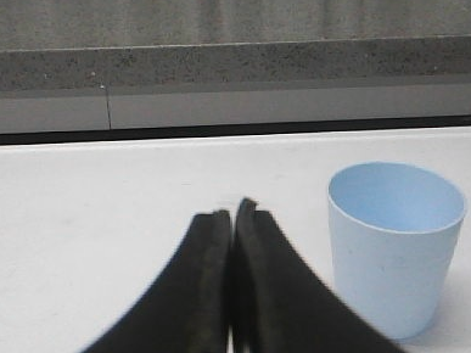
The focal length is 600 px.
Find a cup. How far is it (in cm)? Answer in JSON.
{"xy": [396, 213], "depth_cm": 37.8}
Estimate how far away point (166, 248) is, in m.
0.43
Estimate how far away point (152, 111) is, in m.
0.59
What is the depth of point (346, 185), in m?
0.37
